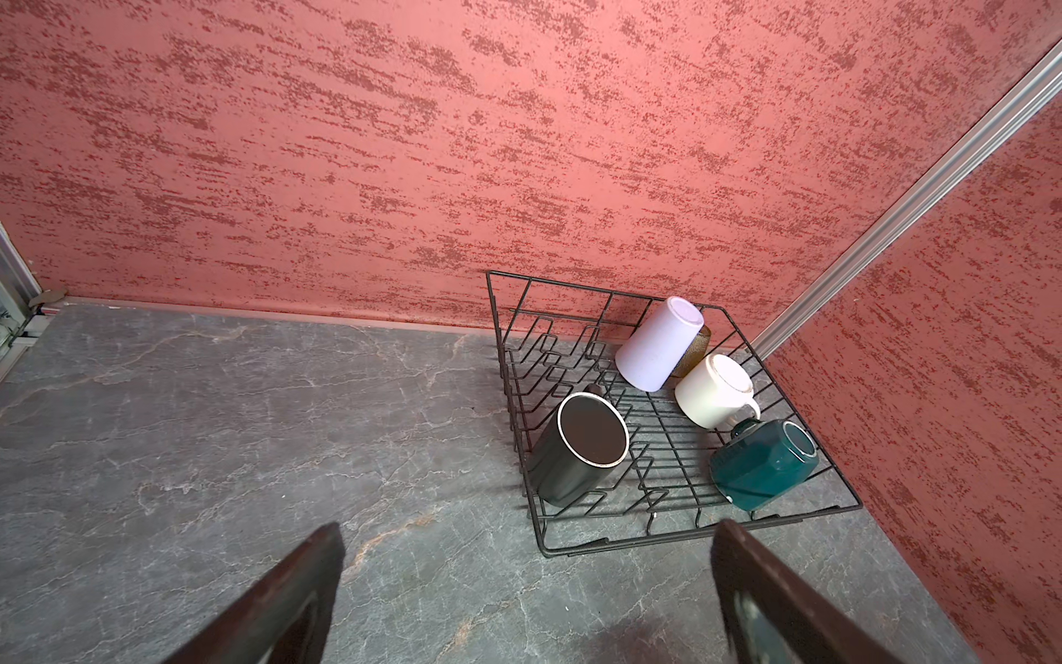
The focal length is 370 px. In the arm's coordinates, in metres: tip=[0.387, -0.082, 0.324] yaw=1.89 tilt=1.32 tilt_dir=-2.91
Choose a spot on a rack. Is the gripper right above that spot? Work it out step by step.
Rack: pixel (632, 540)
Going straight down, the gripper lands: below the picture
Offset right in the picture ≈ 0.240 m
Offset up in the picture ≈ 0.134 m
Picture right, in the arm's axes = (cos(yaw), sin(yaw)) = (cos(1.89), sin(1.89)) = (-0.314, 0.949)
Picture up, in the arm's axes = (-sin(yaw), cos(yaw)) = (-0.949, -0.314)
Move = offset right · picture right + offset up · picture up = 0.240 · (-0.314, 0.949) + 0.134 · (-0.949, -0.314) = (-0.203, 0.186) m
Target = tip + move = (0.387, -0.082) + (-0.203, 0.186) = (0.184, 0.104) m
Length of the move = √((-0.203)² + 0.186²) = 0.275 m
Lined up (within 0.02 m)? 0.275 ≥ 0.02, so no
